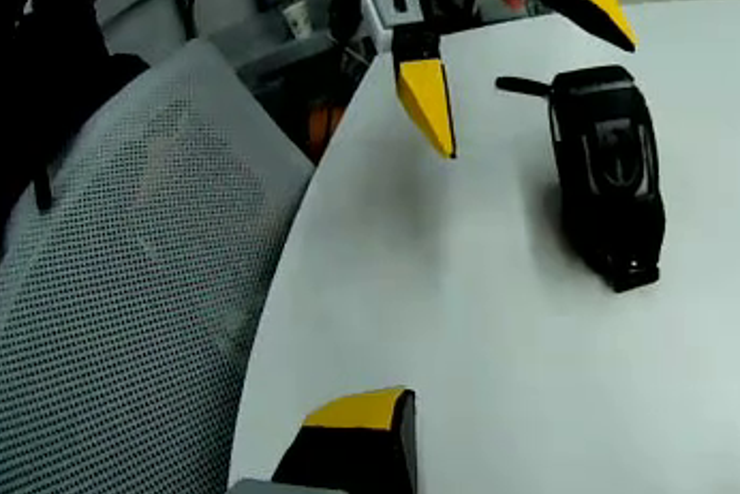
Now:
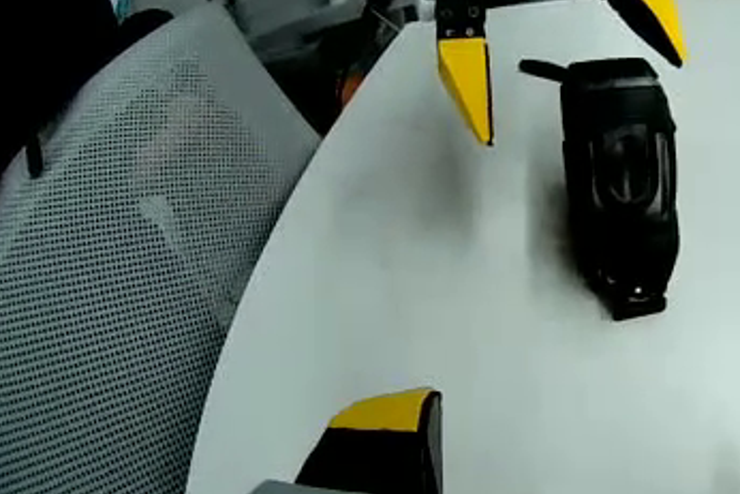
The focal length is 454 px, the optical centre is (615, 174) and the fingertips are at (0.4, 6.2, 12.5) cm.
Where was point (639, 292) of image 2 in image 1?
[636, 265]
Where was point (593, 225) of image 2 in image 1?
[588, 212]
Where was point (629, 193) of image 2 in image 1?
[622, 177]
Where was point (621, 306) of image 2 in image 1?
[620, 279]
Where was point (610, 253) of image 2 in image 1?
[607, 233]
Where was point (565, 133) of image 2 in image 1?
[556, 135]
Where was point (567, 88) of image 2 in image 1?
[555, 98]
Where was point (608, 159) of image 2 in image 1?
[601, 148]
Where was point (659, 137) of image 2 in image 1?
[642, 128]
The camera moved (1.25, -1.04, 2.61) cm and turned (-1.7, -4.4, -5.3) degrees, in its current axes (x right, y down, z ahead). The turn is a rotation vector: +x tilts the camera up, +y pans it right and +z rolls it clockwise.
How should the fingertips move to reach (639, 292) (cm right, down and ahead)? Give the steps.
In image 1: (636, 265)
Lens distortion: small
Without the rotation = (636, 265) rotated by (1.7, 4.4, 5.3) degrees = (663, 255)
Parallax in y = 255 - 292 = -37 px
Pixels from centre = 255 - 174 = 81 px
Depth = (focal length × move down - pixels from centre × move ahead) / parallax = (454 × (-1.04) - 81 × 2.61) / (-37) = (-472.16 - 211.41) / (-37) = -683.57 / (-37) = 18.5 cm
Right of the camera ≈ 1.0 cm
Down from the camera ≈ 5.0 cm
From the fingertips = (right, down, depth) - fingertips = (1.0, 5.0, 18.5) - (0.4, 6.2, 12.5) = (0.6, -1.2, 6.0) cm
If I closed now, would that point be between the fingertips? no
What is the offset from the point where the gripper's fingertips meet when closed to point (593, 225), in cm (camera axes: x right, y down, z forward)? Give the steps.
In image 1: (588, 212)
Lens distortion: small
Without the rotation = (588, 212) rotated by (1.7, 4.4, 5.3) degrees = (620, 197)
Parallax in y = 197 - 225 = -28 px
Pixels from centre = 197 - 174 = 23 px
Depth = (focal length × move down - pixels from centre × move ahead) / parallax = (454 × (-1.04) - 23 × 2.61) / (-28) = (-472.16 - 60.03) / (-28) = -532.19 / (-28) = 19.0 cm
Right of the camera = (x - centre x) × depth / focal length = (593 - 615) × 19.0 / 454 = -0.9 cm
Down from the camera = (y - centre y) × depth / focal length = (225 - 174) × 19.0 / 454 = 2.1 cm
From the fingertips = (right, down, depth) - fingertips = (-0.9, 2.1, 19.0) - (0.4, 6.2, 12.5) = (-1.3, -4.1, 6.5) cm
If I closed now, would that point be between the fingertips? no
